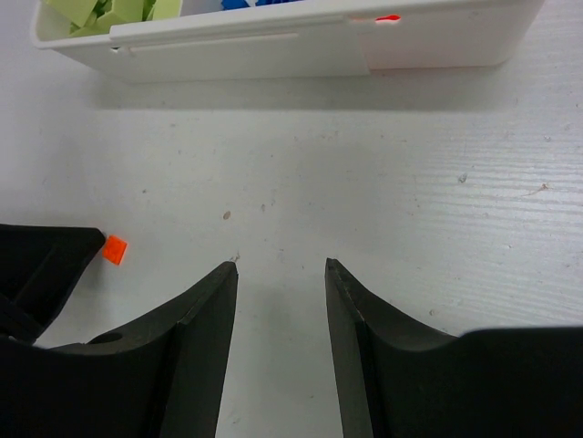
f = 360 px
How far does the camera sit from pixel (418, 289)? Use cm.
16.9

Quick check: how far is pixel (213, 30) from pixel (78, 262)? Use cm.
16.5

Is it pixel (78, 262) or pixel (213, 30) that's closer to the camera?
pixel (213, 30)

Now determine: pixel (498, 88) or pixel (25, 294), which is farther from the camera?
pixel (25, 294)

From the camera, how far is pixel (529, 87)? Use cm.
16.1

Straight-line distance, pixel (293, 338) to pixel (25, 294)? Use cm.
14.7

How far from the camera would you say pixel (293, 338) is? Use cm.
19.0

